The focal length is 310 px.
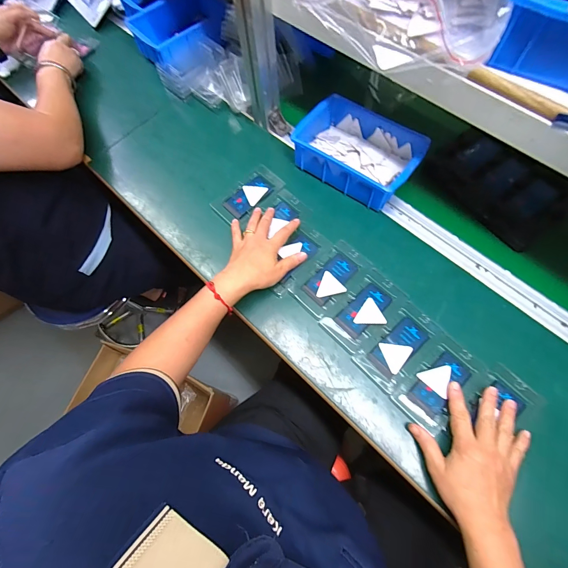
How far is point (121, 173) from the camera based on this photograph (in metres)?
0.62

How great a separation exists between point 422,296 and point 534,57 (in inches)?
11.35

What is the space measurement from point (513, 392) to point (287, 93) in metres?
0.66

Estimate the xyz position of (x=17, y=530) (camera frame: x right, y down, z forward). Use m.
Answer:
(-0.137, 0.127, 0.151)

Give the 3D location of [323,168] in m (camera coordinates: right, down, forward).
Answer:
(0.068, -0.197, 0.547)

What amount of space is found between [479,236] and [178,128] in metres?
0.60

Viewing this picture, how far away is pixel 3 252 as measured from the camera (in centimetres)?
56.3

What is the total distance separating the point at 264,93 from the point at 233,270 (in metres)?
0.34

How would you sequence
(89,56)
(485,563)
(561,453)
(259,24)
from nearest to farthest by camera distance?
(485,563) < (561,453) < (259,24) < (89,56)

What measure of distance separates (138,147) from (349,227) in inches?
17.91

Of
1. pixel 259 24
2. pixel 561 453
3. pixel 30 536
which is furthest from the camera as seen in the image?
pixel 259 24

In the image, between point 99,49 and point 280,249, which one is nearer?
point 280,249

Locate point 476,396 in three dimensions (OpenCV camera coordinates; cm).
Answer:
(26.3, 15.4, 41.8)

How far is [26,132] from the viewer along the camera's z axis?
1.612ft

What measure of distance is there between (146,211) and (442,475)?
61.3 cm

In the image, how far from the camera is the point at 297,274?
50.5 cm

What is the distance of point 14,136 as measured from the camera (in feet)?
1.57

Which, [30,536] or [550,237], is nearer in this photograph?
[30,536]

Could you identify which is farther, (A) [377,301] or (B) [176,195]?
(B) [176,195]

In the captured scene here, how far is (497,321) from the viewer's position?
1.512ft

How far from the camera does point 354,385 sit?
1.438ft

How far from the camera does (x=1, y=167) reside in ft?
1.58

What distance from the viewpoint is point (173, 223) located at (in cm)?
56.6
